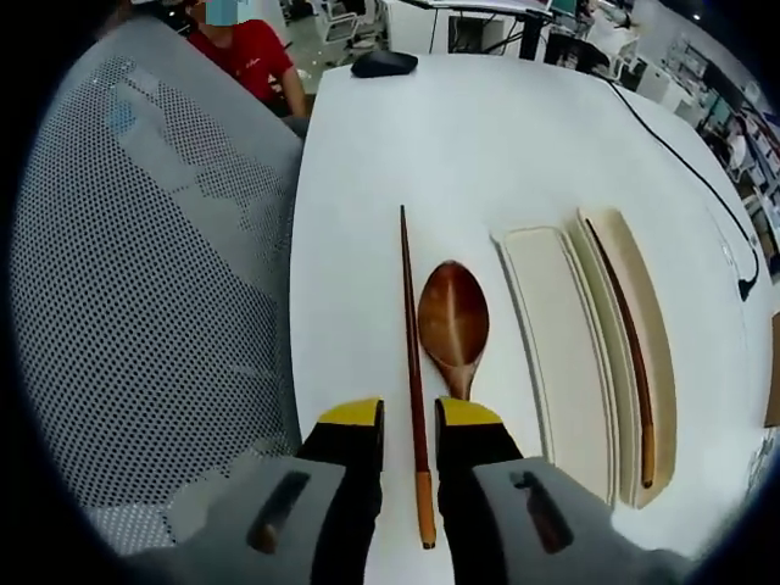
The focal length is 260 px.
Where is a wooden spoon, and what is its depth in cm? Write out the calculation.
Pixel: (453, 322)
Edges: (418, 330), (488, 330)
Span in pixels = 488 - 418 = 70 px
Physical span ≈ 3.9 cm
Distance from the camera = focal length × physical span / span in pixels = 260 × 3.9 / 70 = 14.5 cm
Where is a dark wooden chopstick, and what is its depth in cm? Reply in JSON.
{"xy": [412, 350], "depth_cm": 14.6}
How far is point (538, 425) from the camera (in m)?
0.124
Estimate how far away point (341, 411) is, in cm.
9.1
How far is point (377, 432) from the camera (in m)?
0.080
